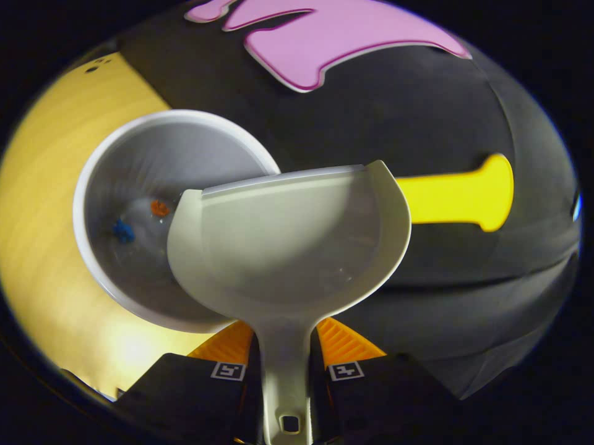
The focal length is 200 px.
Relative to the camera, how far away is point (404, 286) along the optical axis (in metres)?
0.459

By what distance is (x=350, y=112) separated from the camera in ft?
0.876

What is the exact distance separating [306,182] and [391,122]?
0.206 metres

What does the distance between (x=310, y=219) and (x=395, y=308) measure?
1.555 ft

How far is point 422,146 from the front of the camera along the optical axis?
0.251 meters

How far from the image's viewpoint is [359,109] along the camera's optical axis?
0.838ft

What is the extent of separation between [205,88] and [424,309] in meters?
0.841

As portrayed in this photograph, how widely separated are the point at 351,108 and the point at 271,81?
153 millimetres

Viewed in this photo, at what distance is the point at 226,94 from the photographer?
0.311 meters

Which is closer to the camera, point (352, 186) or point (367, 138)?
point (352, 186)

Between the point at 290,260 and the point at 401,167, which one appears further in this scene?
the point at 401,167

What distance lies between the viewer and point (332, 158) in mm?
353

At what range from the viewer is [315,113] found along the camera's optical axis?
0.293 m

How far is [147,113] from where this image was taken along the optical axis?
36.1cm

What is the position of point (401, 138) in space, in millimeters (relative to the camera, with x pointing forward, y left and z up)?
(262, -172, 154)

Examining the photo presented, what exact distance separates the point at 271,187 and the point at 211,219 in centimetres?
7.2

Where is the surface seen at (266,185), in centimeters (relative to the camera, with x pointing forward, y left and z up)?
(19.0, 3.0, 4.1)

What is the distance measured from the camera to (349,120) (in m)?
0.279

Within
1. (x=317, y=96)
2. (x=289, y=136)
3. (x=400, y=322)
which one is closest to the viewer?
(x=317, y=96)

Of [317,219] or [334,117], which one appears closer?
[317,219]

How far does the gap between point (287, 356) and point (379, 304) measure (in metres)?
0.493

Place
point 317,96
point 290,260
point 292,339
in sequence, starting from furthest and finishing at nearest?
point 317,96
point 290,260
point 292,339

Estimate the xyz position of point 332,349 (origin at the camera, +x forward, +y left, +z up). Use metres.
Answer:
(0.087, -0.021, -0.080)
